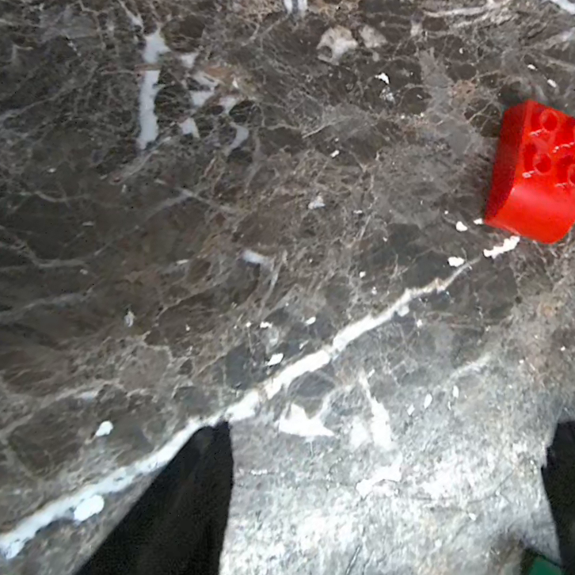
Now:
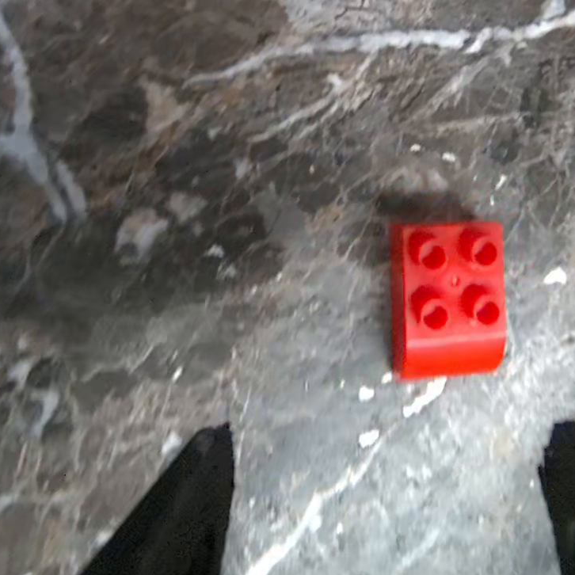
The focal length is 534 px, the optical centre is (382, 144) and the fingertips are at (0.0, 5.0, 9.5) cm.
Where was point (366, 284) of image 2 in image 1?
[478, 147]
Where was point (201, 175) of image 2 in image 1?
[387, 22]
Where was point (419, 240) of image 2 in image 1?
[540, 109]
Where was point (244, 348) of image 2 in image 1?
[385, 156]
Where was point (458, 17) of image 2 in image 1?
out of view
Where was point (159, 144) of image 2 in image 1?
out of view
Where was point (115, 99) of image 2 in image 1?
out of view
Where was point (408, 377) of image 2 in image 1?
[495, 225]
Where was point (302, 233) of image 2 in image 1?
[444, 91]
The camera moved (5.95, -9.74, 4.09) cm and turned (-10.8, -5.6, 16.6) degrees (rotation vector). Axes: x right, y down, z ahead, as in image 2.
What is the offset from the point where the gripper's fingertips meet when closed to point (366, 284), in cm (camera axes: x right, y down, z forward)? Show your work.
Same point in image 1: (478, 147)
Lens distortion: small
Corrected for the turn = (478, 147) rotated by (10.8, 5.6, -16.6) degrees = (517, 9)
Disparity in y = 9 - 284 = -275 px
Pixels from centre = 9 - 144 = -135 px
Depth = (focal length * move down - pixels from centre * move ahead) / disparity = (534 * (-9.74) - (-135) * 4.09) / (-275) = (-5201.16 - (-552.15)) / (-275) = -4649.01 / (-275) = 16.9 cm
Right of the camera ≈ -0.5 cm
Down from the camera ≈ 4.2 cm
Offset = (right, down, depth) - fingertips = (-0.5, 4.2, 16.9) - (0.0, 5.0, 9.5) = (-0.5, -0.8, 7.4) cm
Is that point where the fingertips would close? no
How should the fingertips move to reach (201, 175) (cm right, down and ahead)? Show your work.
Same point in image 1: (387, 22)
Lens distortion: small
Corrected for the turn = (387, 22) rotated by (10.8, 5.6, -16.6) degrees = (388, -93)
Disparity in y = -93 - 175 = -268 px
Pixels from centre = -93 - 144 = -237 px
Depth = (focal length * move down - pixels from centre * move ahead) / disparity = (534 * (-9.74) - (-237) * 4.09) / (-268) = (-5201.16 - (-969.33)) / (-268) = -4231.83 / (-268) = 15.8 cm
Right of the camera = (x - centre x) * depth / focal length = (201 - 382) * 15.8 / 534 = -5.4 cm
Down from the camera = (y - centre y) * depth / focal length = (175 - 144) * 15.8 / 534 = 0.9 cm
Offset = (right, down, depth) - fingertips = (-5.4, 0.9, 15.8) - (0.0, 5.0, 9.5) = (-5.4, -4.1, 6.3) cm
Is that point where the fingertips would close? no
